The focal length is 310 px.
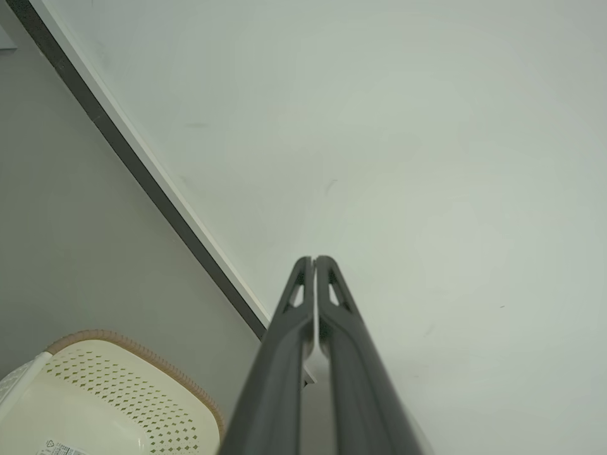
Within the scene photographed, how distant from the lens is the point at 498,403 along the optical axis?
2.657 ft

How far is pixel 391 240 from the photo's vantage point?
630 millimetres

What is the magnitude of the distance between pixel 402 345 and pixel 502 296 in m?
0.265

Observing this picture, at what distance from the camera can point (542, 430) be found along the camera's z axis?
32.45 inches

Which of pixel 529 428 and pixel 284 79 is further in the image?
pixel 529 428

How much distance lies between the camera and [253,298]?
0.774 metres

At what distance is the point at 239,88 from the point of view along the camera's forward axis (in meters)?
0.538

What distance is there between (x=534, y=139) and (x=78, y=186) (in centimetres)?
78.4

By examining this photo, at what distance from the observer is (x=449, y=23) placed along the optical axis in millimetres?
447

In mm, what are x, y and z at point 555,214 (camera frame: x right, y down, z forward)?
(462, -24, 548)

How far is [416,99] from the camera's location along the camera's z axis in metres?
0.502

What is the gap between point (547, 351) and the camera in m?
0.697

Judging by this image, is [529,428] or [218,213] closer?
[218,213]

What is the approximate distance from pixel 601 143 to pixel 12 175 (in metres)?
0.925

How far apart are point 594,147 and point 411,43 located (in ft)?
1.139

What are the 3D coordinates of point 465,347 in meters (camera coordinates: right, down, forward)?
(0.399, 0.296, 0.736)

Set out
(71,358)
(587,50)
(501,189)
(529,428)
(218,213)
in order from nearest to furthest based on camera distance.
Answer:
(71,358), (587,50), (501,189), (218,213), (529,428)

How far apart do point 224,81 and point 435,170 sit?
400 mm

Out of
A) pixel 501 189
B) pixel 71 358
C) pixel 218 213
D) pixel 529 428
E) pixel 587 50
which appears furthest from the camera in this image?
pixel 529 428

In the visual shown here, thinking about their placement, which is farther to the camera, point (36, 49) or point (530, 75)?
point (36, 49)

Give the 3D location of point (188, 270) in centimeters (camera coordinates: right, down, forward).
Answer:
(-26.5, 9.9, 71.1)

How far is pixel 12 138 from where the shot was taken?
0.471 metres

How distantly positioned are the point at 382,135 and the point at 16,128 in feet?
1.949
